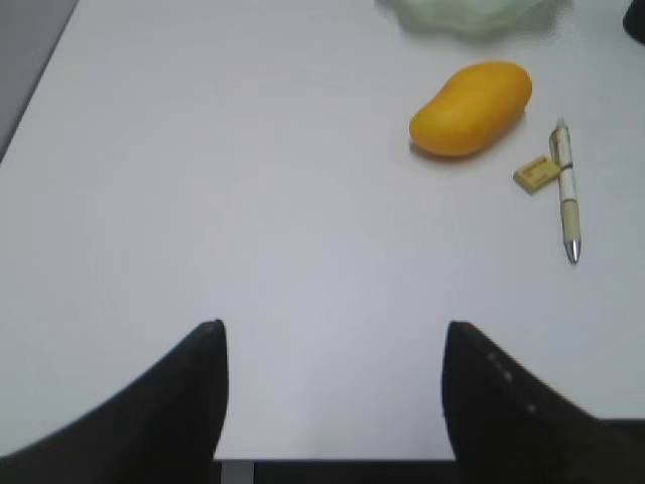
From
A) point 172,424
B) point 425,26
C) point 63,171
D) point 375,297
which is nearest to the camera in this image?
point 172,424

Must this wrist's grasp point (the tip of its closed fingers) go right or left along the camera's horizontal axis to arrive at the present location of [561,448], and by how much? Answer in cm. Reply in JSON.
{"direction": "right", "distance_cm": 3.1}

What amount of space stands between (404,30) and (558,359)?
36.3 cm

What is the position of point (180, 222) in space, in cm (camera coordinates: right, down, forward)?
(-11.6, -0.2, 40.7)

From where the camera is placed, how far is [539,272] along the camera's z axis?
37.1cm

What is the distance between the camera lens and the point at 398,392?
1.076 feet

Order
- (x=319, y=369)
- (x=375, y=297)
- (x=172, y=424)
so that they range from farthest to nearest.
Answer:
(x=375, y=297) → (x=319, y=369) → (x=172, y=424)

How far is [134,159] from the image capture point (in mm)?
446

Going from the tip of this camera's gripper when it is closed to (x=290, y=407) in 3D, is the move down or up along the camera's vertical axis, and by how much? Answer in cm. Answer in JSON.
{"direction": "down", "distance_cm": 8.8}

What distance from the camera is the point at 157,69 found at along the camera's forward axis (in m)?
0.512

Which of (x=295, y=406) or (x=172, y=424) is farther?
(x=295, y=406)

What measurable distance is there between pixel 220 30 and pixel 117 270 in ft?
0.975

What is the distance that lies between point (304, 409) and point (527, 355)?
0.507 feet

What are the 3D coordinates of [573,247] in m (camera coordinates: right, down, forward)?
(0.189, 0.017, 0.375)

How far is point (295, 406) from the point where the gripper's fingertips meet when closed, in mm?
224

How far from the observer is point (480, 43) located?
515 millimetres

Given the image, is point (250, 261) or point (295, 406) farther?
point (250, 261)

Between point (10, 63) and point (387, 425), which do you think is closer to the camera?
point (387, 425)

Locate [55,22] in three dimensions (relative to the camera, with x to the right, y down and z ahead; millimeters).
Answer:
(-288, -219, 541)

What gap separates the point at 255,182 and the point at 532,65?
300 mm

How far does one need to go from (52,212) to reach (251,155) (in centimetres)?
17.1

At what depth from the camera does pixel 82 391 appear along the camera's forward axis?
33.6 cm

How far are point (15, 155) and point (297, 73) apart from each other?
27.3 cm

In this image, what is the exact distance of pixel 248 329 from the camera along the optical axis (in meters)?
0.355

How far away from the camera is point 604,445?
70mm

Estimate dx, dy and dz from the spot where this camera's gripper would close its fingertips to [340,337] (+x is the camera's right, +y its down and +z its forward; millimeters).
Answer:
(10, 47, 229)

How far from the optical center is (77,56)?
52.6 cm
